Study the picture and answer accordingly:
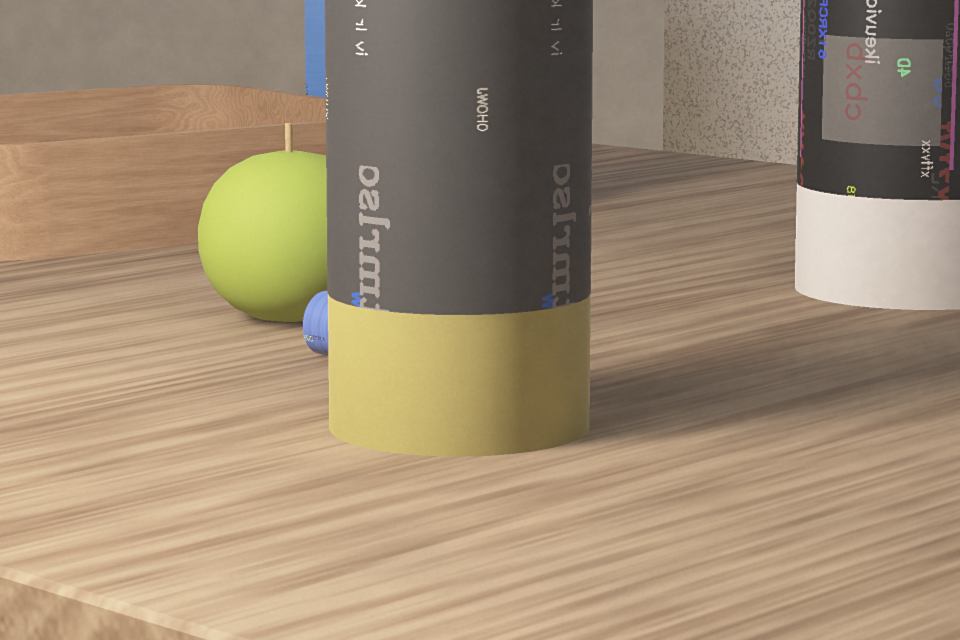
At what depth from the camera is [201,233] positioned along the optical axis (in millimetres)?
949

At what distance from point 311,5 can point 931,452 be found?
1.986 feet

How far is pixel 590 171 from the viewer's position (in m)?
0.775

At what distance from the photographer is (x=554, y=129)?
75.2 centimetres

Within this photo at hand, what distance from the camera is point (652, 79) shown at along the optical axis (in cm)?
382.0

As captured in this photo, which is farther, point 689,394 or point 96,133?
point 96,133

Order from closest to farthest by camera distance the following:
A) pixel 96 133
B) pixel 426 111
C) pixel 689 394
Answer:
pixel 426 111
pixel 689 394
pixel 96 133

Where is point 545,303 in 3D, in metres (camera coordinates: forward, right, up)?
(0.759, 0.018, 0.005)

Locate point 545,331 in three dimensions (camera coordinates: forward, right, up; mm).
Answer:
(761, 18, -3)

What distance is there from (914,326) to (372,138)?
27.7cm

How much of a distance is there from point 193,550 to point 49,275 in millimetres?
418

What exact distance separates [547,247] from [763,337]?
0.195 m

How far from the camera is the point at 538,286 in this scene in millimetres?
756

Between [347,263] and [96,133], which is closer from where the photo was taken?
[347,263]

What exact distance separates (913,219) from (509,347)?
273 millimetres

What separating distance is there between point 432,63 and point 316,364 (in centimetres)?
17.5

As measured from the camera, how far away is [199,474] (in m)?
0.737

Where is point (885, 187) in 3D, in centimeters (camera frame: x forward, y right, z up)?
(98.1, 14.6, 4.8)

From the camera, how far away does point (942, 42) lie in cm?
96.8

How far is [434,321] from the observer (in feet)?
2.466

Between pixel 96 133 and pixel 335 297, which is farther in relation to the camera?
pixel 96 133

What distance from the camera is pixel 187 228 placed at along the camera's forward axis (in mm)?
1138

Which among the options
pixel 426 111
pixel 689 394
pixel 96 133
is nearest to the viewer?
pixel 426 111
